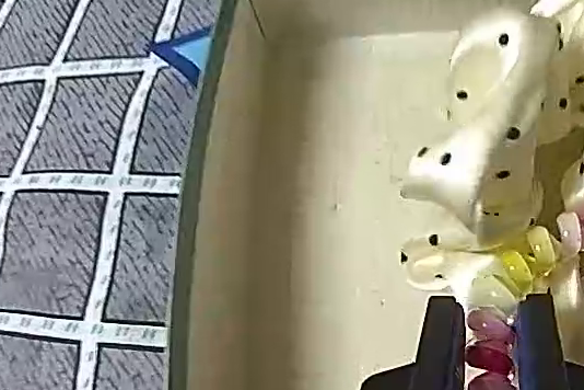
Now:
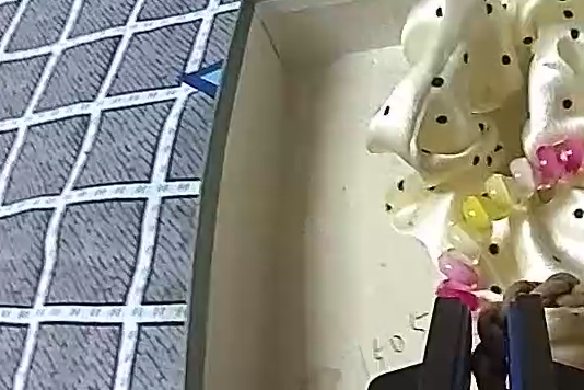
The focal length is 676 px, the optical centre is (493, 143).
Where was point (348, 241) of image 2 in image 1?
[342, 270]
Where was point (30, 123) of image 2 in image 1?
out of view
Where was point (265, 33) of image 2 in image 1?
[251, 9]
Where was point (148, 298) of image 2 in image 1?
[109, 314]
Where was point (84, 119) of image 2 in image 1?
[38, 86]
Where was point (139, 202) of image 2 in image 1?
[99, 195]
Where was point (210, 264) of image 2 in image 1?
[190, 306]
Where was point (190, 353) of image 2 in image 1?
out of view
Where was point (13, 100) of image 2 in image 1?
out of view
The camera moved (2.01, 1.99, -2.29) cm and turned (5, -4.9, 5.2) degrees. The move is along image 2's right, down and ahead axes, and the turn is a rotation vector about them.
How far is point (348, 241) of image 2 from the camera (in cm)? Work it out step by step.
In image 1: (342, 270)
Lens distortion: small
Corrected for the turn = (342, 270) rotated by (-5, 4.9, -5.2) degrees = (414, 341)
Parallax in y = 341 − 241 = 100 px
Pixels from centre = 341 − 143 = 198 px
Depth = (focal length × move down − pixels from centre × move ahead) ÷ parallax = (676 × 1.99 − 198 × (-2.29)) ÷ 100 = (1345.24 − (-453.42)) ÷ 100 = 1798.66 ÷ 100 = 18.0 cm
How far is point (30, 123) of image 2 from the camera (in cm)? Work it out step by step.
In image 1: out of view, so can't triangulate
Estimated depth ≈ 22.5 cm
